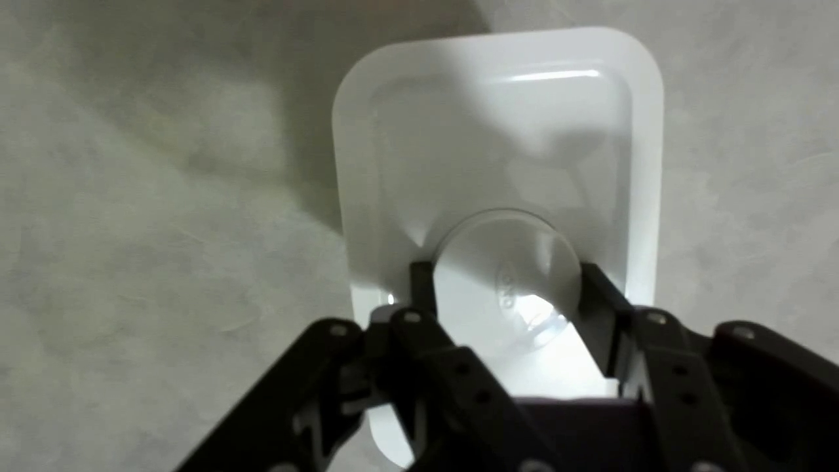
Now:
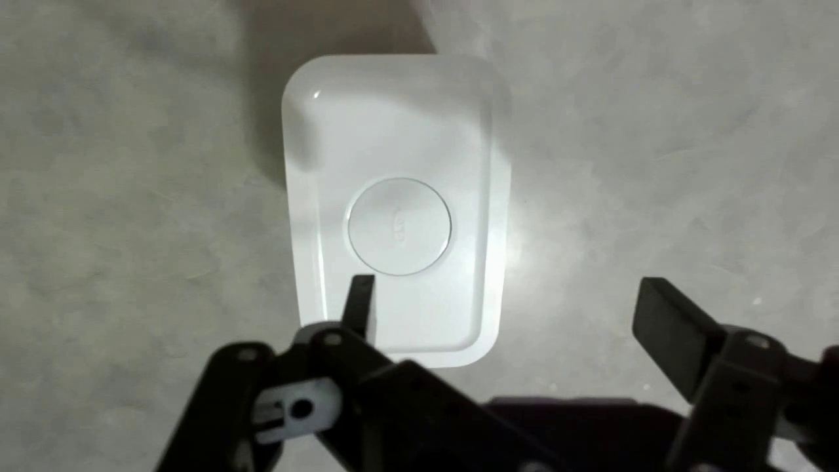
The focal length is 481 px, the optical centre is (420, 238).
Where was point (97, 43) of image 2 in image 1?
[118, 63]
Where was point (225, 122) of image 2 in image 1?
[263, 146]
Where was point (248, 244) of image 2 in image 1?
[291, 289]
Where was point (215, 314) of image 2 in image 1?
[254, 372]
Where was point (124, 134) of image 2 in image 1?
[148, 166]
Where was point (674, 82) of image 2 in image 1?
[809, 70]
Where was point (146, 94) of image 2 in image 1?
[173, 118]
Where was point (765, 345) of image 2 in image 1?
on the gripper
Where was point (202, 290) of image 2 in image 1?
[239, 344]
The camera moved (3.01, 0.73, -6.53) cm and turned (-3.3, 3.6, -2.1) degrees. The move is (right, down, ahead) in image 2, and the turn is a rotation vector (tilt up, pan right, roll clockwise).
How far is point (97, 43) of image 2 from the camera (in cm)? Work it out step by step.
Match in image 1: (118, 63)
Lens distortion: small
Without the rotation = (118, 63) rotated by (3.3, -3.6, 2.1) degrees = (74, 10)
Disparity in y = 10 − 43 = -33 px
Pixels from centre = 10 − 238 = -228 px
Depth = (focal length × move down − pixels from centre × move ahead) ÷ disparity = (481 × 0.73 − (-228) × (-6.53)) ÷ (-33) = (351.13 − 1488.84) ÷ (-33) = -1137.71 ÷ (-33) = 34.5 cm
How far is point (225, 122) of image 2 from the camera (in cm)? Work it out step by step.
Match in image 1: (263, 146)
Lens distortion: small
Without the rotation = (263, 146) rotated by (3.3, -3.6, 2.1) degrees = (231, 108)
Disparity in y = 108 − 122 = -14 px
Pixels from centre = 108 − 238 = -130 px
Depth = (focal length × move down − pixels from centre × move ahead) ÷ disparity = (481 × 0.73 − (-130) × (-6.53)) ÷ (-14) = (351.13 − 848.9) ÷ (-14) = -497.77 ÷ (-14) = 35.6 cm
